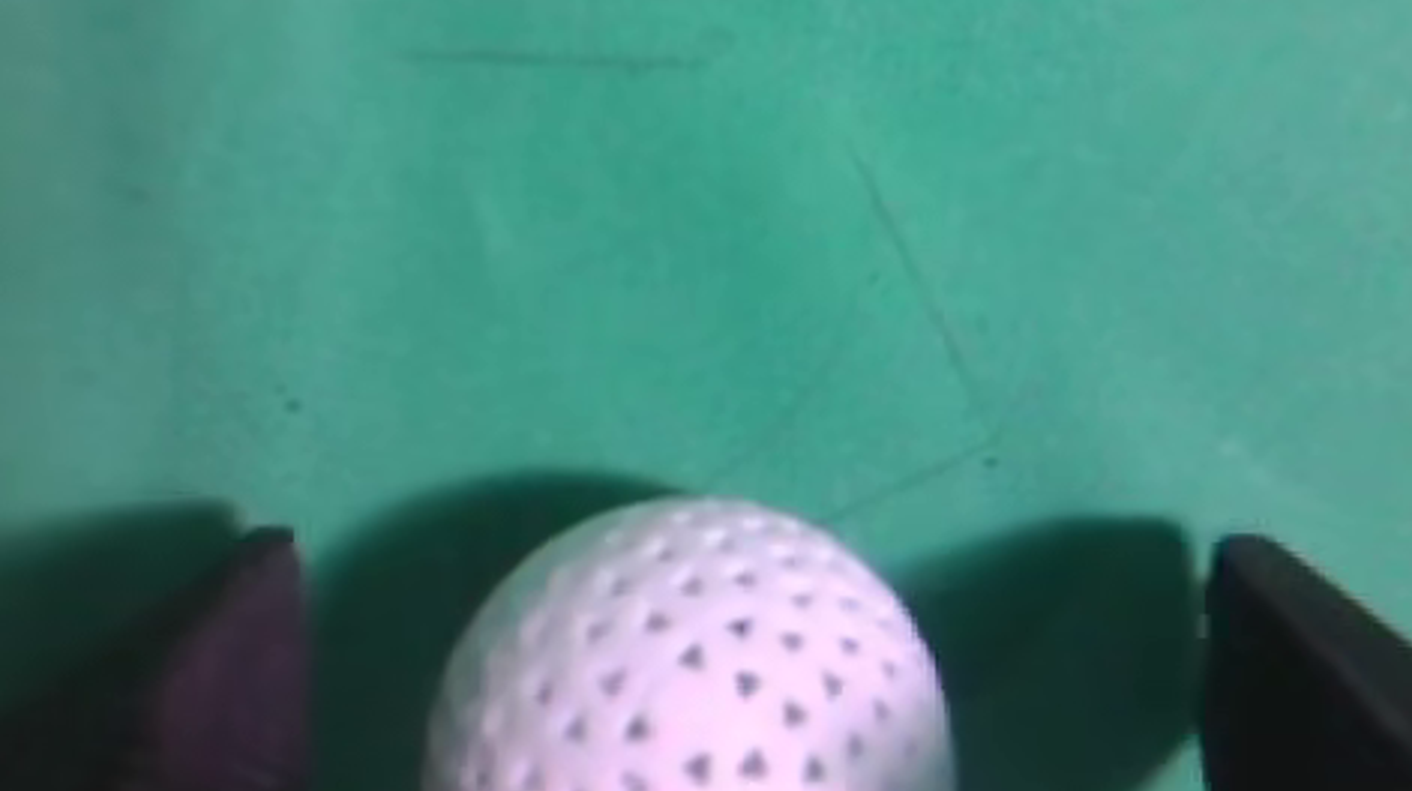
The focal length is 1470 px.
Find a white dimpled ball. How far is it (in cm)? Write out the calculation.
Pixel: (694, 765)
Opposite edges: (433, 735), (948, 735)
Size in the image = 948 − 433 = 515 px
Actual size ≈ 3.9 cm
Depth = focal length × actual size / size in the image = 1470 × 3.9 / 515 = 11.1 cm
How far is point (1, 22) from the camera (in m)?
0.14
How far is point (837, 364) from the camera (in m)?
0.14
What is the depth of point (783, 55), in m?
0.13
